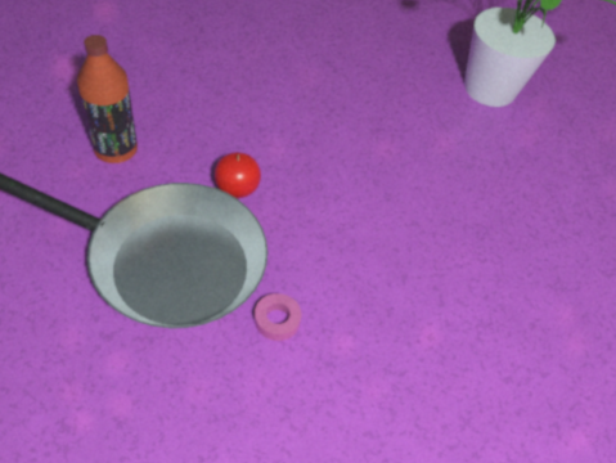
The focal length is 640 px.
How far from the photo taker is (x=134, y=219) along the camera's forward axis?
0.923 meters

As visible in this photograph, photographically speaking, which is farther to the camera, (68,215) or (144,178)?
(144,178)

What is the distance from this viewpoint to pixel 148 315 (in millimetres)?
846

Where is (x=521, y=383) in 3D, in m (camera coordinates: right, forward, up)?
(0.282, 0.852, -0.202)

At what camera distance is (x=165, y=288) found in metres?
0.874

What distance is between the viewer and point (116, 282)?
0.872m

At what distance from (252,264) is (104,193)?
0.260 meters

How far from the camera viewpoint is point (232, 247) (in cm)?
92.7

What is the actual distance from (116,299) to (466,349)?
1.553ft

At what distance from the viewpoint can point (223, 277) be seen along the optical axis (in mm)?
896

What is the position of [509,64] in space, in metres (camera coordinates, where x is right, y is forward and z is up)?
(0.333, 1.088, 0.275)

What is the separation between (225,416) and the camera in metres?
0.780

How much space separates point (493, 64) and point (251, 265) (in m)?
0.547

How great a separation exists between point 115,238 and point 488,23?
71.5 centimetres

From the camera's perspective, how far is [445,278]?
94.1 cm
